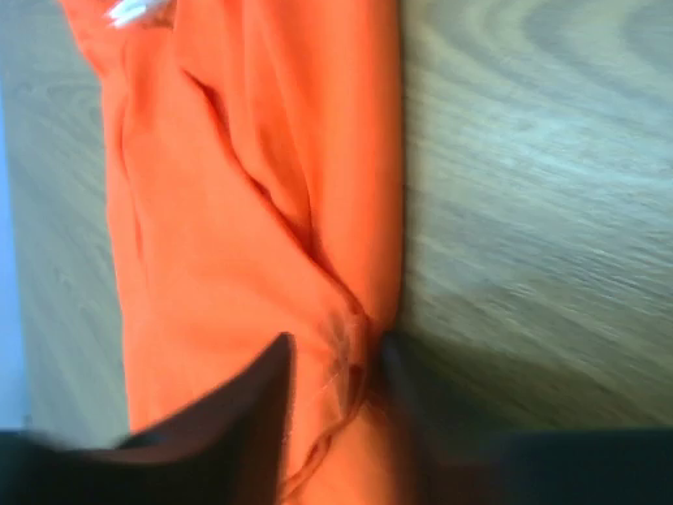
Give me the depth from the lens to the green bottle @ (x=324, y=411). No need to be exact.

I'd need a view that shows the green bottle, and this one doesn't.

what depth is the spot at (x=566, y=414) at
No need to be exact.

4 inches

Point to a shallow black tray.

There isn't a shallow black tray in this view.

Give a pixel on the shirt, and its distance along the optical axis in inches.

(x=250, y=182), 7 inches

